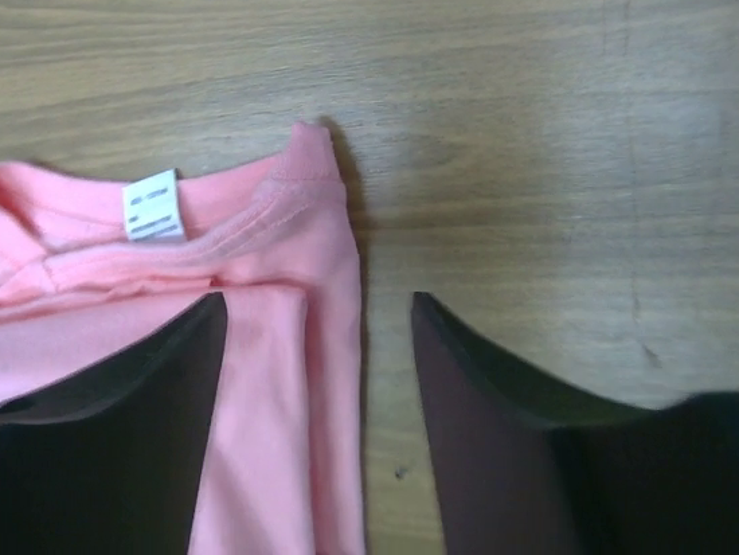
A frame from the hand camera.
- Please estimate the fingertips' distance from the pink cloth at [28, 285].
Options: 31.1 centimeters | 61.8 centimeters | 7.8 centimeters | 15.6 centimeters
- 15.6 centimeters
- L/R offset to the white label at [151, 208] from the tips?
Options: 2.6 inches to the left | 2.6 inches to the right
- 2.6 inches to the left
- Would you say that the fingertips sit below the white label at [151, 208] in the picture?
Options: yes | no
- yes
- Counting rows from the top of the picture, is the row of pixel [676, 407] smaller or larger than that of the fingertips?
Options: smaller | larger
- larger
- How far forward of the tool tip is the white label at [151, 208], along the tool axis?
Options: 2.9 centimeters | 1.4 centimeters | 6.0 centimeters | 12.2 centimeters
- 6.0 centimeters
